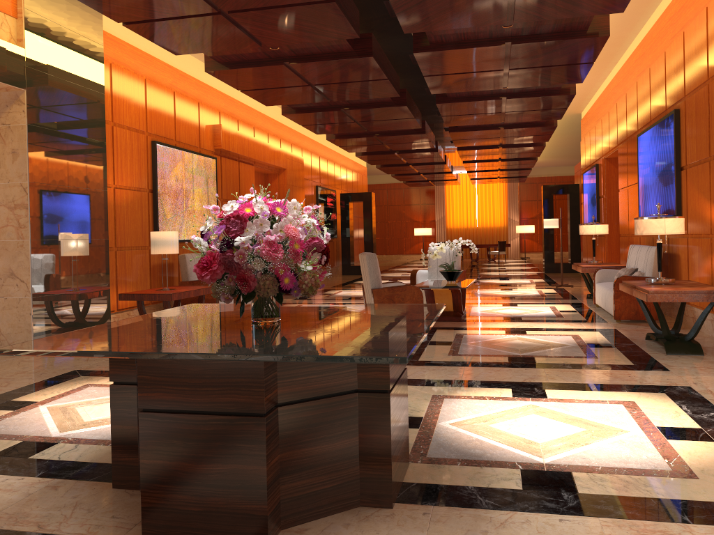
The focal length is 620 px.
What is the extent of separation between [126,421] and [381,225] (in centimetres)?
2754

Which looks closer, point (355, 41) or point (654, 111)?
point (355, 41)

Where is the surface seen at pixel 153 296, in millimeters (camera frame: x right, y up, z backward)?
(-2388, -630, -7259)

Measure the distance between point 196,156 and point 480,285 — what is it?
22.6ft

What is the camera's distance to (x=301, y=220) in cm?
296

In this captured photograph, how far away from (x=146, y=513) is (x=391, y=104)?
339 inches

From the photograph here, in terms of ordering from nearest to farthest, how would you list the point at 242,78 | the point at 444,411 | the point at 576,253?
the point at 444,411
the point at 242,78
the point at 576,253

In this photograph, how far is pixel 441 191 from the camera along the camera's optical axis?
29423 millimetres

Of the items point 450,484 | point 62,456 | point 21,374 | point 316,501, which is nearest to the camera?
point 316,501

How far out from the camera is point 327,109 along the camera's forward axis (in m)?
10.4

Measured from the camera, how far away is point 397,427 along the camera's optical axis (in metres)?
2.75

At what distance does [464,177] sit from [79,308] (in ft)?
78.7

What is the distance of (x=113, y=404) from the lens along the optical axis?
9.38 feet

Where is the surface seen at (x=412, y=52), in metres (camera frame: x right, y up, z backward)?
(0.91, 3.13, -10.17)

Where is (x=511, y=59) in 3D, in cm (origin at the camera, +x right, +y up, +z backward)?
(190, 225, -758)

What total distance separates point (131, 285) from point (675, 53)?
7460 mm

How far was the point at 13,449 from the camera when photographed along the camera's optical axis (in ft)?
11.3

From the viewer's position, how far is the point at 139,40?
8.60 meters

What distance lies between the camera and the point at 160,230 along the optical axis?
29.1 ft

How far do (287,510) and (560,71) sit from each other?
730 cm

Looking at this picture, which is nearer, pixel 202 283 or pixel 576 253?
pixel 202 283

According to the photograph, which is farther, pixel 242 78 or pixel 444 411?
pixel 242 78

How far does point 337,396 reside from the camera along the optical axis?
256 centimetres
